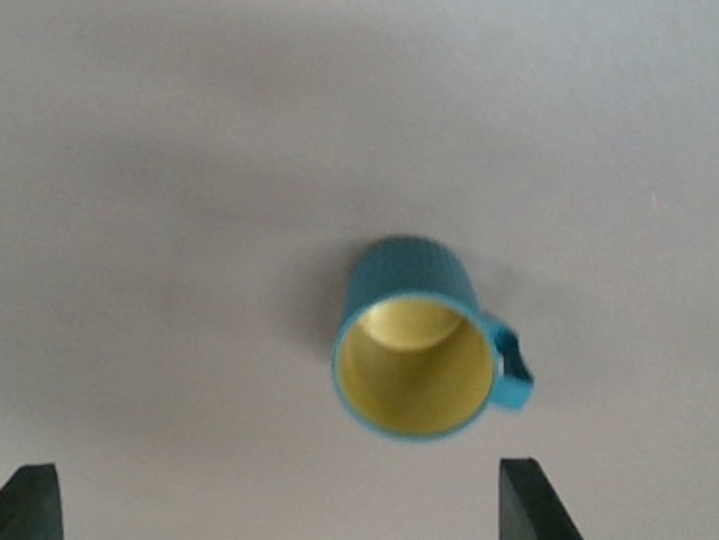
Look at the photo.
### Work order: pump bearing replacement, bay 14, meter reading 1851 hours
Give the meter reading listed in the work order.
The meter reading is 1851 hours.

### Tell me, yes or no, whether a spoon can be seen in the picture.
No, there's no spoon.

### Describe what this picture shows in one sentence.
A blue cup with a yellow inside and a handle sits on a plain pale grey surface, with two dark gripper fingers at the bottom edge.

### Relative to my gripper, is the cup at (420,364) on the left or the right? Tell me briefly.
The cup at (420,364) is positioned to the gripper's right.

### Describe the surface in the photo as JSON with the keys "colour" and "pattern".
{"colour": "pale grey", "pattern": "plain"}

